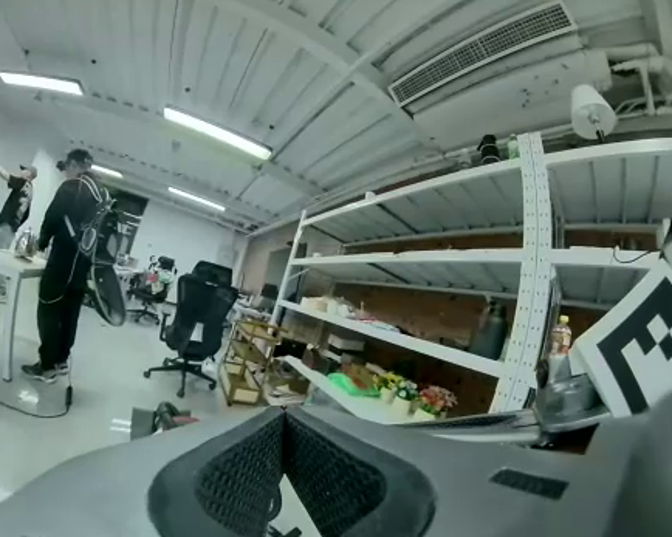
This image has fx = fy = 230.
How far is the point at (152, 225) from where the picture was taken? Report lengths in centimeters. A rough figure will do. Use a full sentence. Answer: The camera sees the point at (152, 225) at a depth of 415cm.
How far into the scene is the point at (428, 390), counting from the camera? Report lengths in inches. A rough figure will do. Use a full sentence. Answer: From where the picture was taken, the point at (428, 390) is about 45in away.
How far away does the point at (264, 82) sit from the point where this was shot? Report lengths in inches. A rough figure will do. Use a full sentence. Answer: From the viewpoint of this photo, the point at (264, 82) is 73in away.
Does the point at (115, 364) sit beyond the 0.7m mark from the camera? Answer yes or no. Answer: Yes.
